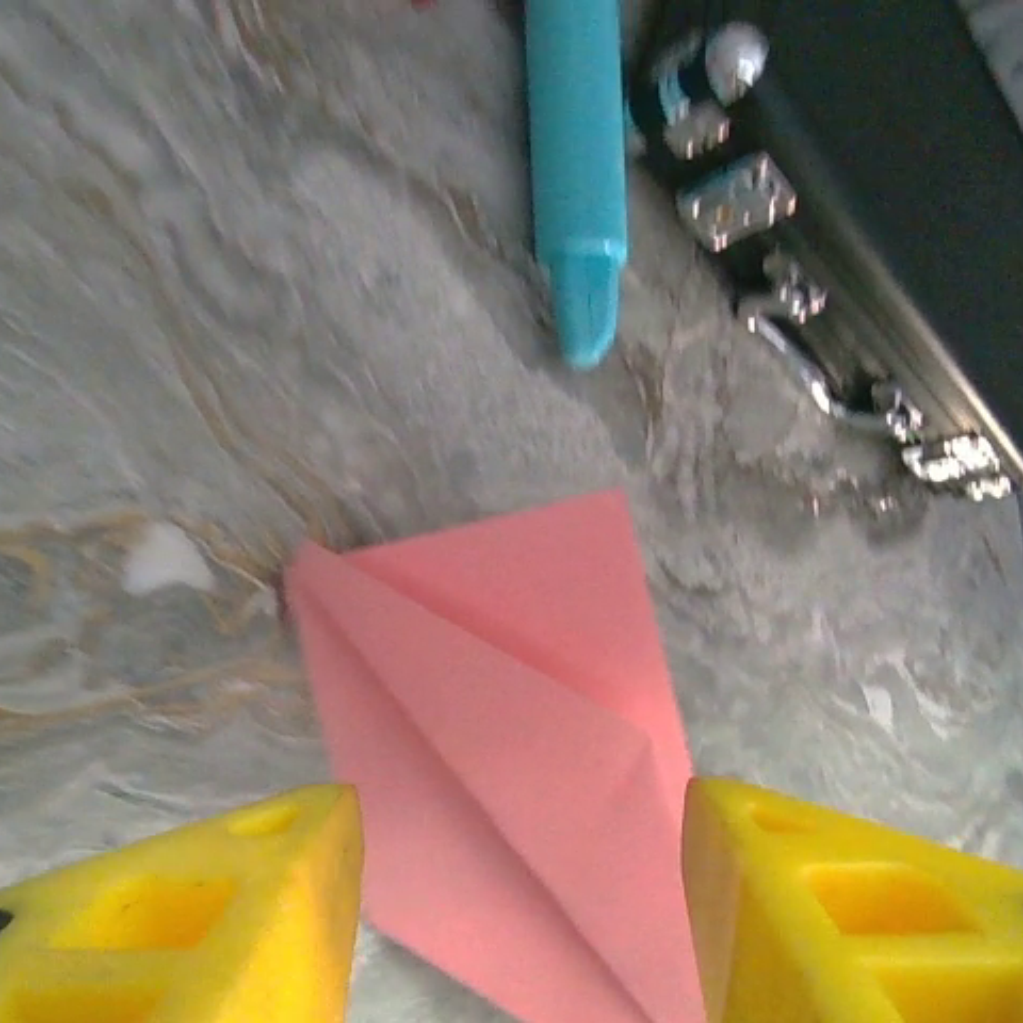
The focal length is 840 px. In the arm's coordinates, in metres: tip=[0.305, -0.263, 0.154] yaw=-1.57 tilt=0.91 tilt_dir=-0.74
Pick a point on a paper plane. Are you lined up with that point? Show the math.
Paper plane: at (497, 725)
Where the gripper would land if lowered straight down: (129, 738)
Error right in the image ≈ 0.077 m
Error up in the image ≈ 0.002 m
Image right, in the arm's axes = (cos(yaw), sin(yaw)) = (cos(-1.57), sin(-1.57)) = (0.001, -1.000)
Image up, in the arm's axes = (-sin(yaw), cos(yaw)) = (1.000, 0.001)
Move = error right × image right + error up × image up = 0.077 × (0.001, -1.000) + 0.002 × (1.000, 0.001) = (0.002, -0.077) m
Target = tip + move = (0.305, -0.263) + (0.002, -0.077) = (0.307, -0.340) m
Distance to move = √(0.002² + (-0.077)²) = 0.077 m
Lined up (within 0.02 m)? 0.077 ≥ 0.02, so no
